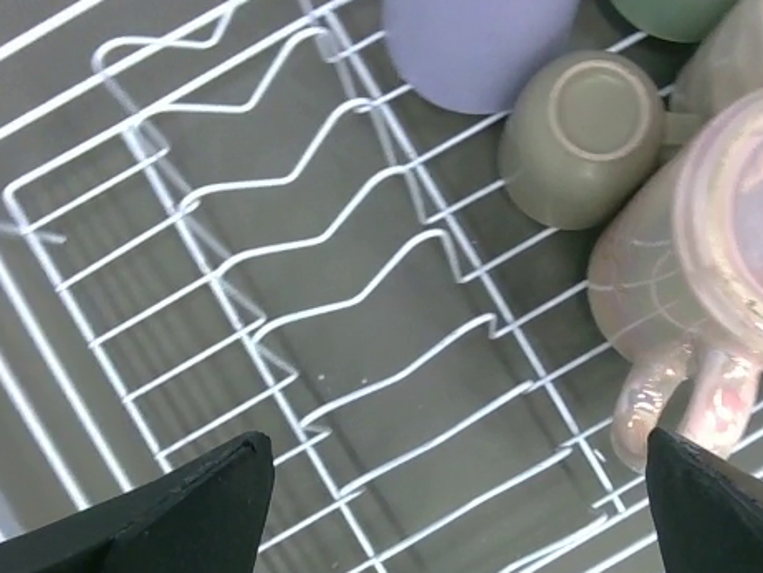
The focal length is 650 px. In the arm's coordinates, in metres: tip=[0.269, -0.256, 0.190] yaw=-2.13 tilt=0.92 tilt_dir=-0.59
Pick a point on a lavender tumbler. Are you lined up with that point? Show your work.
Lavender tumbler: pixel (470, 30)
Spot straight below the gripper: (446, 420)
Error right in the image ~ 0.008 m
Error up in the image ~ 0.148 m
Image right, in the arm's axes = (cos(yaw), sin(yaw)) = (cos(-2.13), sin(-2.13)) = (-0.531, -0.848)
Image up, in the arm's axes = (-sin(yaw), cos(yaw)) = (0.848, -0.531)
Move = error right * image right + error up * image up = 0.008 * (-0.531, -0.848) + 0.148 * (0.848, -0.531) = (0.121, -0.085) m
Goal = tip + move = (0.269, -0.256) + (0.121, -0.085) = (0.390, -0.341) m
Distance to move = sqrt(0.121**2 + (-0.085)**2) = 0.148 m
Lined up (within 0.02 m)? 0.148 >= 0.02, so no
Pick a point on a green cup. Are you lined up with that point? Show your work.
Green cup: pixel (677, 2)
Spot straight below the gripper: (446, 420)
Error right in the image ~ 0.100 m
Error up in the image ~ 0.182 m
Image right, in the arm's axes = (cos(yaw), sin(yaw)) = (cos(-2.13), sin(-2.13)) = (-0.531, -0.848)
Image up, in the arm's axes = (-sin(yaw), cos(yaw)) = (0.848, -0.531)
Move = error right * image right + error up * image up = 0.100 * (-0.531, -0.848) + 0.182 * (0.848, -0.531) = (0.101, -0.181) m
Goal = tip + move = (0.269, -0.256) + (0.101, -0.181) = (0.370, -0.437) m
Distance to move = sqrt(0.101**2 + (-0.181)**2) = 0.207 m
Lined up (within 0.02 m)? 0.207 >= 0.02, so no
